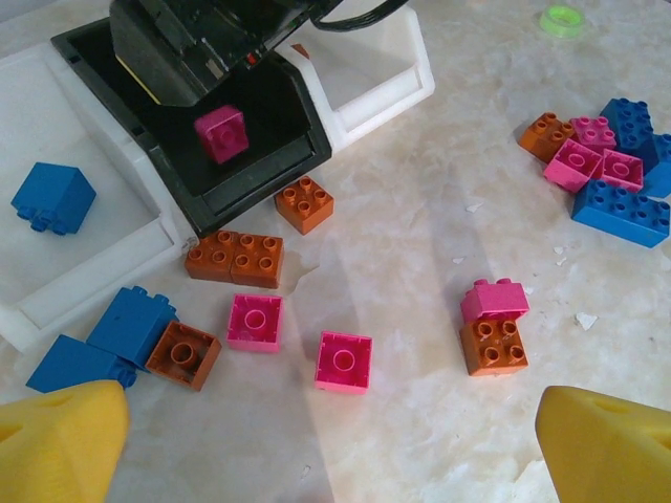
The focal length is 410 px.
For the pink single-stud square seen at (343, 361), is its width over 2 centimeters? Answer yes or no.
yes
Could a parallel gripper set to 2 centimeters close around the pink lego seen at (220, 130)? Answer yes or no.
no
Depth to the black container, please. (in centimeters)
30.2 centimeters
